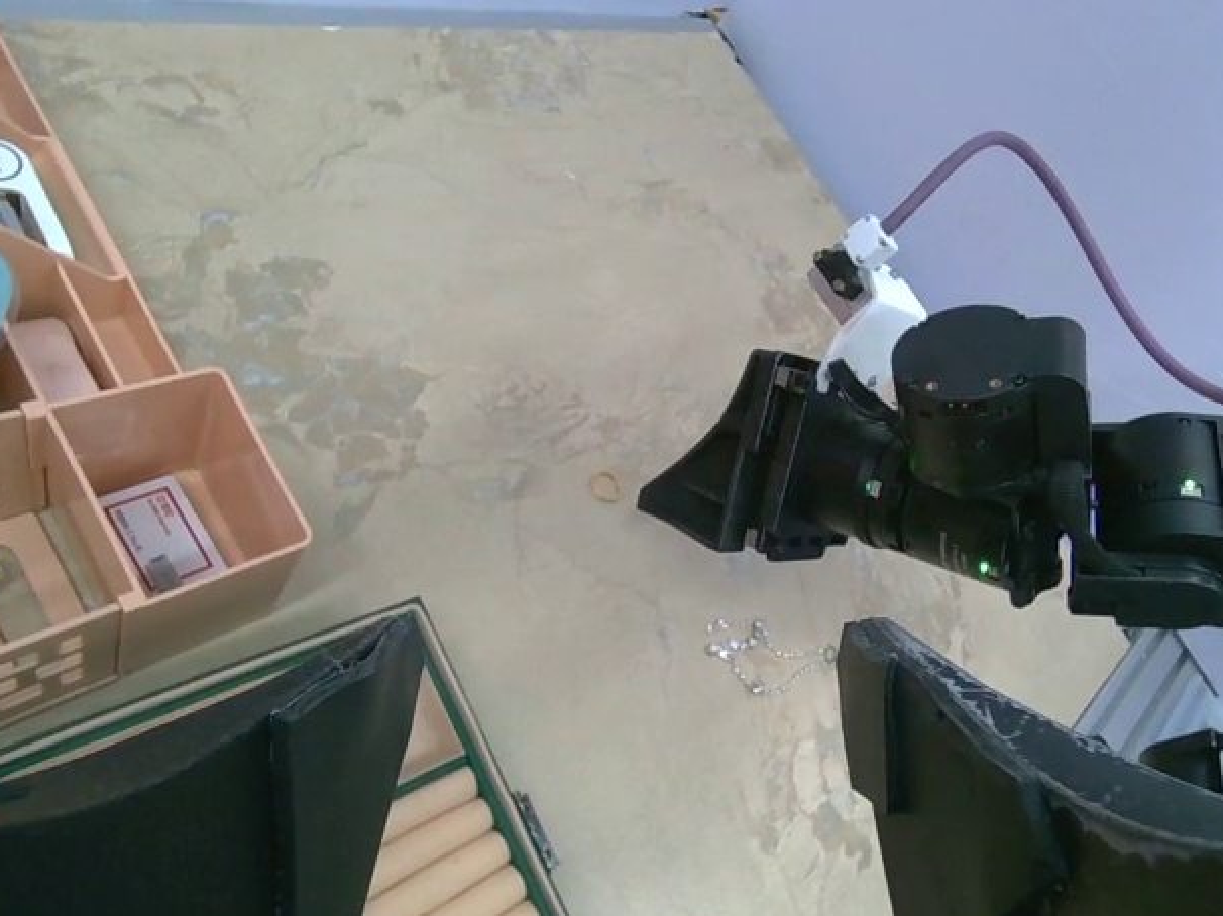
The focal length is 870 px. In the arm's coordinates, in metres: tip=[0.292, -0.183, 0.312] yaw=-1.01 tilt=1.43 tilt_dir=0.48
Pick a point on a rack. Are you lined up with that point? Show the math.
Rack: pixel (81, 422)
Going straight down, the gripper lands at: (314, 881)
Offset right in the picture ≈ -0.131 m
Offset up in the picture ≈ 0.139 m
Picture right, in the arm's axes = (cos(yaw), sin(yaw)) = (cos(-1.01), sin(-1.01)) = (0.532, -0.847)
Picture up, in the arm's axes = (-sin(yaw), cos(yaw)) = (0.847, 0.532)
Move = offset right * picture right + offset up * picture up = -0.131 * (0.532, -0.847) + 0.139 * (0.847, 0.532) = (0.048, 0.185) m
New position = tip + move = (0.292, -0.183) + (0.048, 0.185) = (0.340, 0.002) m
Distance to move = sqrt(0.048^2 + 0.185^2) = 0.191 m
Lined up (within 0.02 m)? 0.191 >= 0.02, so no
